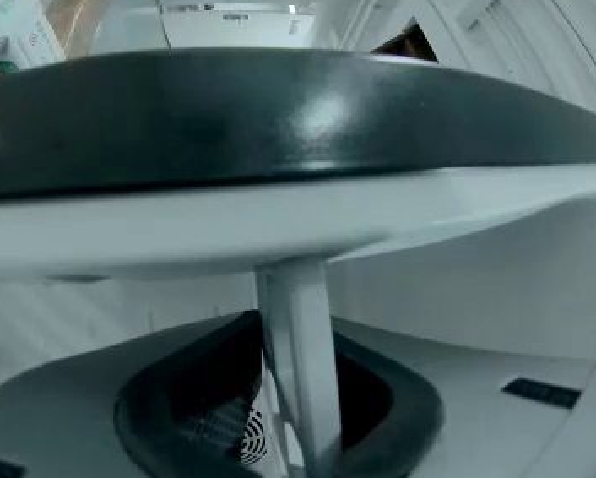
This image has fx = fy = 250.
The depth of the spot at <167, 41> is 8.2 feet.
By my estimate, the spot at <154, 26> is 6.8 feet from the camera.
Between the spot at <255, 12> and the spot at <90, 5>, the one lying at greater depth is the spot at <255, 12>.
